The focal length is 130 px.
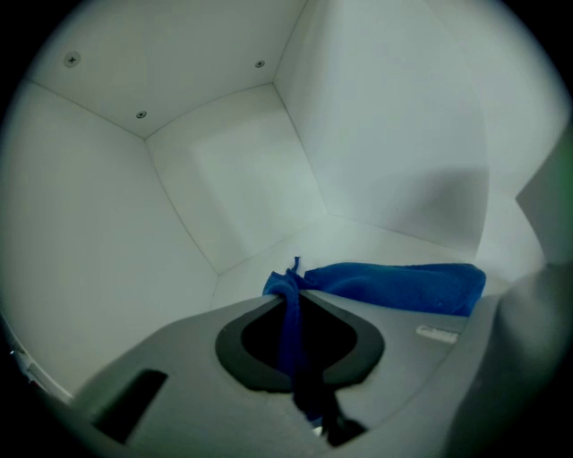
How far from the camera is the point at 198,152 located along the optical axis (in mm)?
182

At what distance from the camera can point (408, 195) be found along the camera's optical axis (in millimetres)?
114

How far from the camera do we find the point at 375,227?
18.0 cm

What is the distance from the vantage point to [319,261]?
0.583 ft

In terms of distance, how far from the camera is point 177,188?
18.4 cm

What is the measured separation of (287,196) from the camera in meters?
0.247

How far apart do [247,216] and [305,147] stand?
0.547 feet

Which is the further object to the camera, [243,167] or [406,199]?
[243,167]

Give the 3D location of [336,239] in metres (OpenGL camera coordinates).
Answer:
(0.072, -0.018, -0.202)

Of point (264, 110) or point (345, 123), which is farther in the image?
point (264, 110)

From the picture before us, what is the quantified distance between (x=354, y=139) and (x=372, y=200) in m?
0.083

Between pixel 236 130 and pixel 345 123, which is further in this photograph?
pixel 236 130

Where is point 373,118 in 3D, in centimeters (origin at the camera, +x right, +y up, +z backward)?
(8.4, 10.9, -10.0)

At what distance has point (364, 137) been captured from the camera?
0.403 feet

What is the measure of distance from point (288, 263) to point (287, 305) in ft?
0.335

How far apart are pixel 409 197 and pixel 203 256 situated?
318 mm

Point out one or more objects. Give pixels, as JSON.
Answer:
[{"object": "cloth", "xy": [394, 285]}]

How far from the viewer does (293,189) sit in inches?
9.71
